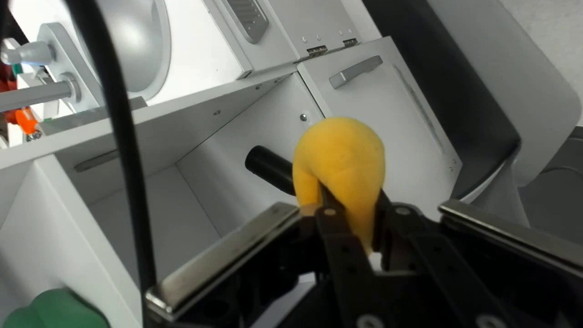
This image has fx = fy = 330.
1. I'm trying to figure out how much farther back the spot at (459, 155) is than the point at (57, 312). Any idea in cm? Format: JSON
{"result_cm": 41.4}
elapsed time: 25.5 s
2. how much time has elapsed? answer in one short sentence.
25.5 s have elapsed.
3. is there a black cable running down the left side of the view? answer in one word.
yes
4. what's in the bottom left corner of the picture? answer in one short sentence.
it's a rounded green object.
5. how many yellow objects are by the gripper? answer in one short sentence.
there is one yellow object by the gripper.
